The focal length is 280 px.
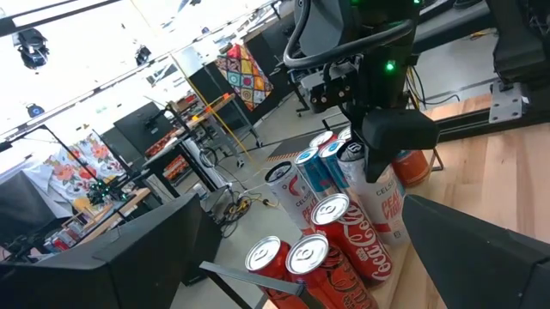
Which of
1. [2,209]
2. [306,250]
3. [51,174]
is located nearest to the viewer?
[306,250]

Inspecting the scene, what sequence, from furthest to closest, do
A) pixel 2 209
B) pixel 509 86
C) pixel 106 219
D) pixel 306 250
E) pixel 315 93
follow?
pixel 2 209 → pixel 106 219 → pixel 509 86 → pixel 306 250 → pixel 315 93

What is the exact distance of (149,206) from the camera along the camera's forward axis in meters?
2.77

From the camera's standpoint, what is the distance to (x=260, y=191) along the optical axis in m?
3.16

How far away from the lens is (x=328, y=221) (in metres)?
0.33

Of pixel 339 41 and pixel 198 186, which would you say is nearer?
pixel 339 41

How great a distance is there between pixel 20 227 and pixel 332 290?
3512 millimetres

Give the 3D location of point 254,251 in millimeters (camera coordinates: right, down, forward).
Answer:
(-30, 125, 370)

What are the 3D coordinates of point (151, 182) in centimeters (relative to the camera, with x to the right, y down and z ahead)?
(-153.1, 30.8, 337.2)

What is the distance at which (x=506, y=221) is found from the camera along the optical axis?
1.269 ft

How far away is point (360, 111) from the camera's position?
32.8 cm

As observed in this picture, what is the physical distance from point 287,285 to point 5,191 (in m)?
3.61

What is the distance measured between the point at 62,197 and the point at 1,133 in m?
1.20

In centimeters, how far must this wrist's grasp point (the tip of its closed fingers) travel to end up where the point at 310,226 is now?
38.1

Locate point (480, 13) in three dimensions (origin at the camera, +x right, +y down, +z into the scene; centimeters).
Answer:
(56.2, -39.8, 76.0)

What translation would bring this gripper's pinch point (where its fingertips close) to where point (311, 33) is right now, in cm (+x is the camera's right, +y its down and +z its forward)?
(2.1, -13.1, 14.2)

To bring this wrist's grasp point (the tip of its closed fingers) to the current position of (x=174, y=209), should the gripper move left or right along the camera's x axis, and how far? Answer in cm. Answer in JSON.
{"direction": "left", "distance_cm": 4.3}

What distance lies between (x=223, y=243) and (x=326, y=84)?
2.62m

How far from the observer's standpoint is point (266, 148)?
4.36 meters

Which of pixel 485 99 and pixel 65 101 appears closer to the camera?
pixel 485 99

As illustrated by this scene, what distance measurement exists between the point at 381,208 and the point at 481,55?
333.3cm

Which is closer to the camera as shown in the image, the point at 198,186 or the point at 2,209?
the point at 2,209

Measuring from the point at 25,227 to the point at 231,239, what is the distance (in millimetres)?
2013

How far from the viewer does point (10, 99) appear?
11.107 feet

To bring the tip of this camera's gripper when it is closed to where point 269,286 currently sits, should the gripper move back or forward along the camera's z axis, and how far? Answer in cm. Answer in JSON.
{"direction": "forward", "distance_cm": 17.0}

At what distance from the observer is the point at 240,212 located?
299.6cm

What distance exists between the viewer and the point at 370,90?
0.29 metres
